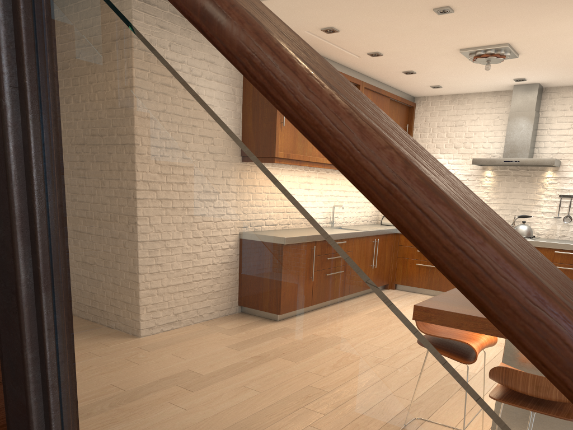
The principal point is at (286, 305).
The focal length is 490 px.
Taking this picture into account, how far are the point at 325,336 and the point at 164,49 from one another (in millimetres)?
4465

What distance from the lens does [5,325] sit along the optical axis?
76 cm

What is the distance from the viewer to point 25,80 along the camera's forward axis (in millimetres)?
655

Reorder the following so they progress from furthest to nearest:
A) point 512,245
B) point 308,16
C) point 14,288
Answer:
point 308,16, point 14,288, point 512,245

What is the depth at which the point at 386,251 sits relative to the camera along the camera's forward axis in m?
7.00

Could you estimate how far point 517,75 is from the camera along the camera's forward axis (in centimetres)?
572

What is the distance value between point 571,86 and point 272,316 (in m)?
7.19

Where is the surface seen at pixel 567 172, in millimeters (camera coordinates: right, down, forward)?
(3609, -1709, 6261)

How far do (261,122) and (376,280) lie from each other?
2.93 meters

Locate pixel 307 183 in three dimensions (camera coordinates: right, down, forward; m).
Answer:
(0.27, -1.55, 6.19)

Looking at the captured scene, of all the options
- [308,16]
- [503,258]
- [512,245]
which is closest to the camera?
[503,258]

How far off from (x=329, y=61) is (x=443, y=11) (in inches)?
71.4

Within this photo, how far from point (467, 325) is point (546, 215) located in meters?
5.27

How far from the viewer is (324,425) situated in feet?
1.53

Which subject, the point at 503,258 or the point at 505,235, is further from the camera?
the point at 505,235

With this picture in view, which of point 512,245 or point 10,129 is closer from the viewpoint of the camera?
point 512,245

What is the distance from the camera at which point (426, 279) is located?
6.99 m

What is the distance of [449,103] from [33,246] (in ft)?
24.2

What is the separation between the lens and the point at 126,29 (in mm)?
541

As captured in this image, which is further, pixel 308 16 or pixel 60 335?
pixel 308 16

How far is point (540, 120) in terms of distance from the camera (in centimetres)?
634

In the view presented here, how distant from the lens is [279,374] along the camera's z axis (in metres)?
0.49

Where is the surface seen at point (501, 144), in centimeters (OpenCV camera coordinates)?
(294, -220, 666)
